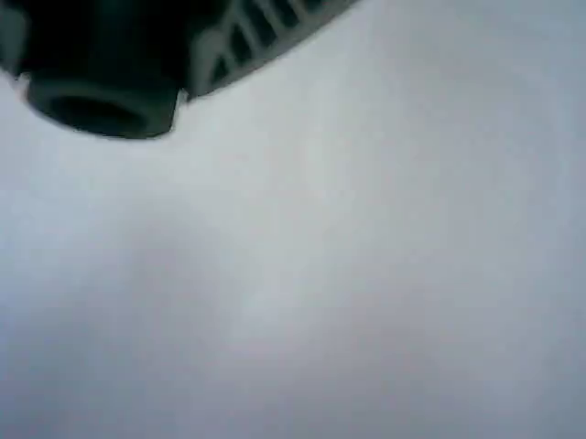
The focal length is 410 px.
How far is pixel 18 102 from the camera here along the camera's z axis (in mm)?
169
